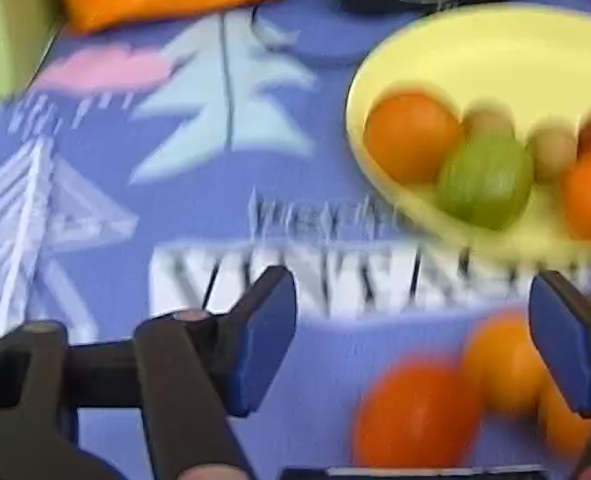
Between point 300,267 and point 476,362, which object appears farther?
point 300,267

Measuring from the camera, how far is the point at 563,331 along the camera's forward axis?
112 millimetres

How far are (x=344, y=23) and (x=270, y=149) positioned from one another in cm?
13.5

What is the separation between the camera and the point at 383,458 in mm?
179

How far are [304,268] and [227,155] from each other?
7.8 centimetres

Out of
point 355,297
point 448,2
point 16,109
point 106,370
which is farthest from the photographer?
point 448,2

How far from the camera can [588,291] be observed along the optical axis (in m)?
0.24

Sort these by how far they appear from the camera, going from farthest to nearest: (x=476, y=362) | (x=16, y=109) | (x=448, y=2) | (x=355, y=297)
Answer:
(x=448, y=2) > (x=16, y=109) > (x=355, y=297) > (x=476, y=362)

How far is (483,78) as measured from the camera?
1.126 ft

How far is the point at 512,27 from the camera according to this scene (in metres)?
0.36

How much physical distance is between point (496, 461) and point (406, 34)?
23.3 cm

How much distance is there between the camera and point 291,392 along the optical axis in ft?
0.72

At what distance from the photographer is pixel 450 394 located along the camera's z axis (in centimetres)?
18.4

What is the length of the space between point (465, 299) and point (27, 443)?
0.664 feet

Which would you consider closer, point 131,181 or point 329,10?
point 131,181

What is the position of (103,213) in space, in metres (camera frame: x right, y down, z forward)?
(-0.084, -0.009, 0.292)

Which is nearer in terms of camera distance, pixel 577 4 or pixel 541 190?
pixel 541 190

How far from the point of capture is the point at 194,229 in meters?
0.28

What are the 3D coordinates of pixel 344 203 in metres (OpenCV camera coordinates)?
(0.020, -0.015, 0.289)

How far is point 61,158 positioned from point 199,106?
0.249 ft

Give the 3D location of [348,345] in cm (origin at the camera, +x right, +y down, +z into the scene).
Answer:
(1.8, 3.7, 23.5)

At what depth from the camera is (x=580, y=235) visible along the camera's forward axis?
25.3 cm

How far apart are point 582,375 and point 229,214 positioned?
0.20 m
